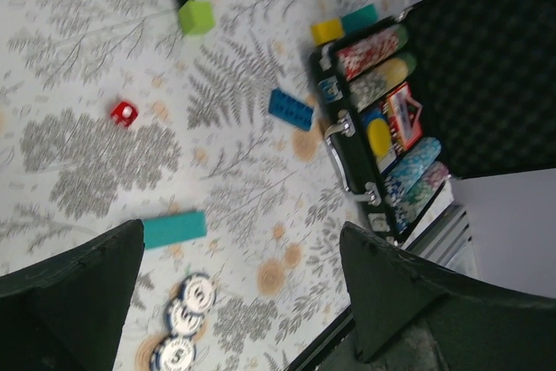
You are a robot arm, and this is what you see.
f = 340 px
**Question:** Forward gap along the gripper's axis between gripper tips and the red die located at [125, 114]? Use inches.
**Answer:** 5.8 in forward.

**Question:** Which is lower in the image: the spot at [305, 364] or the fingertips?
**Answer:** In the image, the spot at [305, 364] appears lower than the fingertips.

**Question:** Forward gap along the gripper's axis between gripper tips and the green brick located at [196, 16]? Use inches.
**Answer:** 9.7 in forward.

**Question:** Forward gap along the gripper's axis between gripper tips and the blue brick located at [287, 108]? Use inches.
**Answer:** 9.9 in forward.

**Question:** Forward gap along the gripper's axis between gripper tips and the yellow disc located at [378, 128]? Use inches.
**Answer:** 10.7 in forward.

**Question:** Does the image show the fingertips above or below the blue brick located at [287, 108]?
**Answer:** The fingertips appear below the blue brick located at [287, 108] in the image.

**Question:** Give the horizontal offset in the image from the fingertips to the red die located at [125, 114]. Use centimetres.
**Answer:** About 9.8 cm left, I think.

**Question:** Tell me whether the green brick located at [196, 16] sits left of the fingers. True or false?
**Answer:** True.

